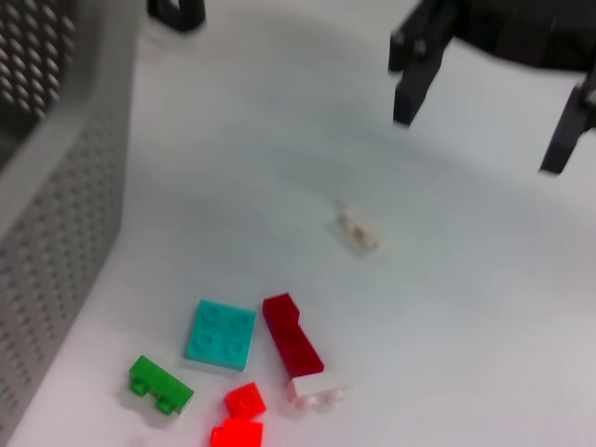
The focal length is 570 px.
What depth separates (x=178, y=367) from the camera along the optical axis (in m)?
0.294

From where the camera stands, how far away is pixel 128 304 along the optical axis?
0.305 m

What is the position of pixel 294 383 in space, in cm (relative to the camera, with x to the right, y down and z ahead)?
(0.1, 7.9, 28.8)

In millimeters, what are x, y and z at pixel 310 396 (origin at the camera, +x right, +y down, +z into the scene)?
(9, 86, 290)

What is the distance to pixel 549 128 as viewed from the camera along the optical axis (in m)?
0.484

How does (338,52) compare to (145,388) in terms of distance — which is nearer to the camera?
(145,388)

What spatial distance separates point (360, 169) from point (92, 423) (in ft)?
0.779

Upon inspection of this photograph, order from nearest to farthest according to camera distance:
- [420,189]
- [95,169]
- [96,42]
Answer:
[96,42] < [95,169] < [420,189]

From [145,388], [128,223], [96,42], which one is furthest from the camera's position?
[128,223]

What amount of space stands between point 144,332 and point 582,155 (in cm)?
37.9

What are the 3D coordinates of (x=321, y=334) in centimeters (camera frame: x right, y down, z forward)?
(1.7, 6.2, 32.4)

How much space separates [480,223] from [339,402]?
175mm

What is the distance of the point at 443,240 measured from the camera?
38.5 centimetres

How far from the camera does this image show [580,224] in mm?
425

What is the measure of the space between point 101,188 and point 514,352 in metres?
0.259

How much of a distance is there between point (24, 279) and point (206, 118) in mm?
224

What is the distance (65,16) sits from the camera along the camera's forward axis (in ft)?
0.862

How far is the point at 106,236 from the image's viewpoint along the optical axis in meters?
0.284

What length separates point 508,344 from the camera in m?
0.352

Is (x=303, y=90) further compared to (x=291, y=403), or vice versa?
(x=303, y=90)

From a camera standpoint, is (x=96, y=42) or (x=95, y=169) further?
(x=95, y=169)

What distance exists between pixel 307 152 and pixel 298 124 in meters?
0.026

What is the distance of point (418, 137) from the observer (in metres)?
0.438
